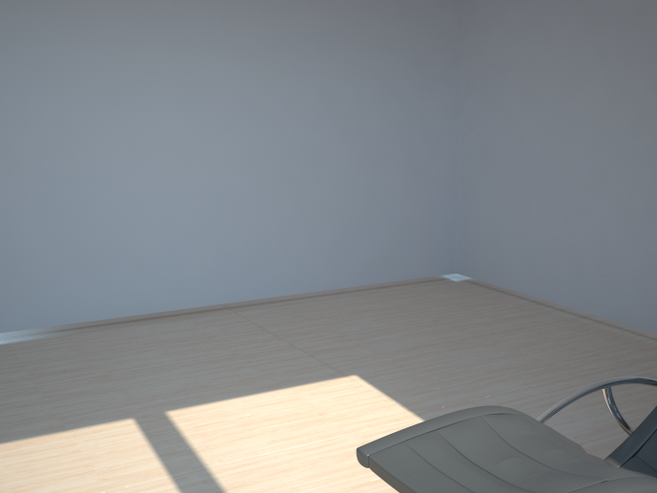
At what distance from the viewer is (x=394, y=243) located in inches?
297

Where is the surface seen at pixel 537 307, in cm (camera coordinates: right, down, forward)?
(171, 50, 684)

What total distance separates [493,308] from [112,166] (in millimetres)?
3150

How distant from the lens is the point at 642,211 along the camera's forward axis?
5.95 m

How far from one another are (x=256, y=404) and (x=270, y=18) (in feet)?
10.7

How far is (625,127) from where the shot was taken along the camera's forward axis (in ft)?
19.8

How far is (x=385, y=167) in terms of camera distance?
736 cm

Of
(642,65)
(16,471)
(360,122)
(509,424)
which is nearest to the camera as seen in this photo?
(509,424)

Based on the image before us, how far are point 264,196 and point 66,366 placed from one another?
2.16 m

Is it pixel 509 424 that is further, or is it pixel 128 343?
pixel 128 343

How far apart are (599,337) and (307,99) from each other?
9.67 ft

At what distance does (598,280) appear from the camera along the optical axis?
20.9ft

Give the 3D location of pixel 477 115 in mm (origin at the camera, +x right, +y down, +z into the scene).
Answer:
(1320, -1158, 7472)

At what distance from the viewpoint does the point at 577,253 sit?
21.5 feet

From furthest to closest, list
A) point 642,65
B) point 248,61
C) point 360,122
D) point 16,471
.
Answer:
point 360,122, point 248,61, point 642,65, point 16,471

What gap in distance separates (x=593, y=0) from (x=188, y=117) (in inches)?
123

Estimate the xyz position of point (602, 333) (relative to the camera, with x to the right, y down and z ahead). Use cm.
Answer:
(201, 64, 610)

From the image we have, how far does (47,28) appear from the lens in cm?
586

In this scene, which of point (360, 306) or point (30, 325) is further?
point (360, 306)

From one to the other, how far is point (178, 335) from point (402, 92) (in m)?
2.89

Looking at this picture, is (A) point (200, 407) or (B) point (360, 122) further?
(B) point (360, 122)

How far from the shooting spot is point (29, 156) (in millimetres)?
5930

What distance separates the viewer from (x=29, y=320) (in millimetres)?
6104
